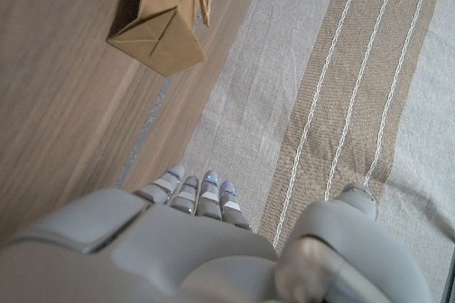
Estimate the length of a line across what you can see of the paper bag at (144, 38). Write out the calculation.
Real span ≈ 8.1 cm
Edges: (108, 38), (196, 38)
Apparent span = 196 - 108 = 88 px
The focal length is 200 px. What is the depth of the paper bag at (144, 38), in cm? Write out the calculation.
Distance from the camera = focal length × real span / apparent span = 200 × 8.1 / 88 = 18.4 cm
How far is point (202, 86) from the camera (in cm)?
45.5
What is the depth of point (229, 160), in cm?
54.6
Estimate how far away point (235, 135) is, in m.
0.555
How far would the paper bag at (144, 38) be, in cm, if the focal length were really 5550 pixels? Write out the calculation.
Distance from the camera = focal length × real span / apparent span = 5550 × 8.1 / 88 = 510.9 cm
